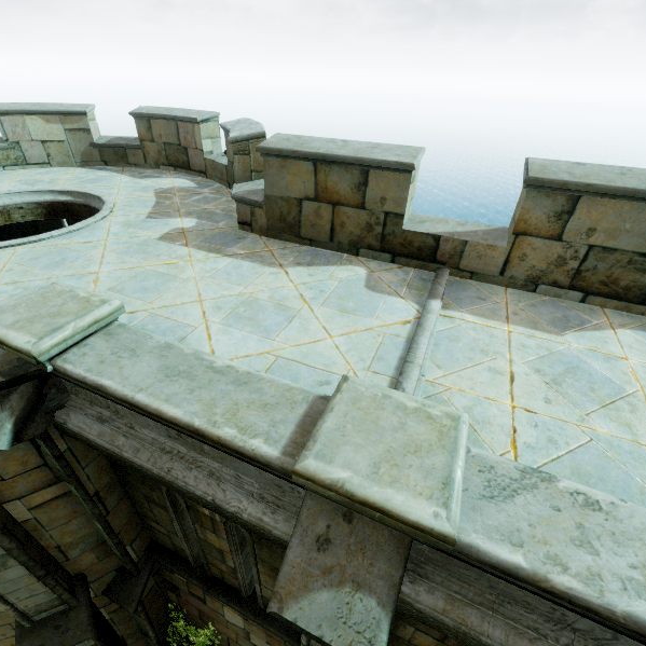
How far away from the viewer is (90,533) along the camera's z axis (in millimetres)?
5206

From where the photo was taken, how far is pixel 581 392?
3277 mm

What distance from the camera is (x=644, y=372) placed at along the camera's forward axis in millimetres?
3537

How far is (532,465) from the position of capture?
8.62 ft

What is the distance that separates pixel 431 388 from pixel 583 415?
1.28 metres

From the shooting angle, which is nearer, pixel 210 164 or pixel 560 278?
pixel 560 278

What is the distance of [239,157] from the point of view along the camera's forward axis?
6196mm

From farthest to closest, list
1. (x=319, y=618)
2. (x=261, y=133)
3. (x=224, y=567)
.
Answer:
(x=261, y=133)
(x=224, y=567)
(x=319, y=618)

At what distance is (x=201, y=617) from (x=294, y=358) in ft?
21.9

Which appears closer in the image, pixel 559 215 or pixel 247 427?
pixel 247 427

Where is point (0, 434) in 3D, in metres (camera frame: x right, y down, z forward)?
(-3.05, 1.05, 3.22)

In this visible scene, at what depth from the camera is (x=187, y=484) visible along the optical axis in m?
3.17

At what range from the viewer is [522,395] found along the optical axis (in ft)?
10.5

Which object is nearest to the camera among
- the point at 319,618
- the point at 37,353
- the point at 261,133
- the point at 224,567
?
the point at 319,618

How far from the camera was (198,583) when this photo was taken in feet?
18.1

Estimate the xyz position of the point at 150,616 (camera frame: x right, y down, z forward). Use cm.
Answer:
(-329, 557, 658)

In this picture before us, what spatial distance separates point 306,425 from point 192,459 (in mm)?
1324

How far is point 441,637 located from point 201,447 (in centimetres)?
296

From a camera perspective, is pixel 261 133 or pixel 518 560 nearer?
pixel 518 560

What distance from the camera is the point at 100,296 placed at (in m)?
3.56

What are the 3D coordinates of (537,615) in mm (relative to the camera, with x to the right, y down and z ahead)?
(1424, 1942, 2350)

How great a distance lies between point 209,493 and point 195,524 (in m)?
2.07

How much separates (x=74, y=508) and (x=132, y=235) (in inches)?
167
